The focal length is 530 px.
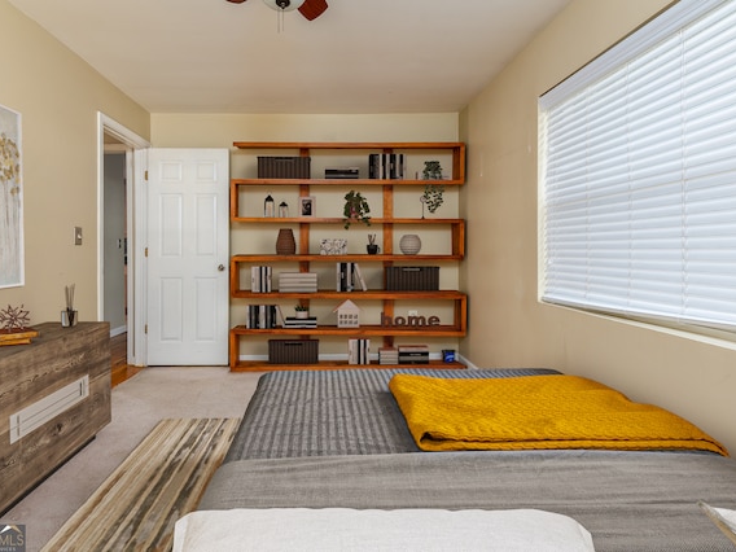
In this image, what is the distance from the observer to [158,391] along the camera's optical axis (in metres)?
4.06

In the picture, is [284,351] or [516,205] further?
[284,351]

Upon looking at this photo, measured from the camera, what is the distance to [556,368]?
3030 millimetres

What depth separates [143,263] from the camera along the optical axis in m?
4.94

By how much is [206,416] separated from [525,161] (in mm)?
2669

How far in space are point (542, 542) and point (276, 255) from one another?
423 cm

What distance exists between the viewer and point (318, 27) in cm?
314

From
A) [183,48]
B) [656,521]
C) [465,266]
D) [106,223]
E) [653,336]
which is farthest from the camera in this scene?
[106,223]

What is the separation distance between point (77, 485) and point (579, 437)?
2172 mm

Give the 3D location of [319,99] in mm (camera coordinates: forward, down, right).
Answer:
(4606, -1553, -428)

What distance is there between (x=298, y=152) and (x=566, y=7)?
2.89 m

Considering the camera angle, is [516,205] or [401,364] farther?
[401,364]

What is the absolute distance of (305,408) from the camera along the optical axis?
194 centimetres

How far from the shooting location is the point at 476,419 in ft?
5.72

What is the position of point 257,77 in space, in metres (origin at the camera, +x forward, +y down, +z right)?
(4.01, -1.52, -0.85)

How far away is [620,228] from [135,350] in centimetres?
433

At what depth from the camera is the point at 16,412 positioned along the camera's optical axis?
217 centimetres

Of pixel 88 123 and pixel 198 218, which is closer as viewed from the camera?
pixel 88 123

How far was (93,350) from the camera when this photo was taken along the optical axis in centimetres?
287

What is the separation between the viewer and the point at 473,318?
473 centimetres

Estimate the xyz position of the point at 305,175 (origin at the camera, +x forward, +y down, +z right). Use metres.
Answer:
(4.91, -0.94, -0.59)

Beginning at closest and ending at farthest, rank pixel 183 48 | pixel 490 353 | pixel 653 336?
pixel 653 336
pixel 183 48
pixel 490 353

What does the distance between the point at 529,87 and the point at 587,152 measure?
35.7 inches
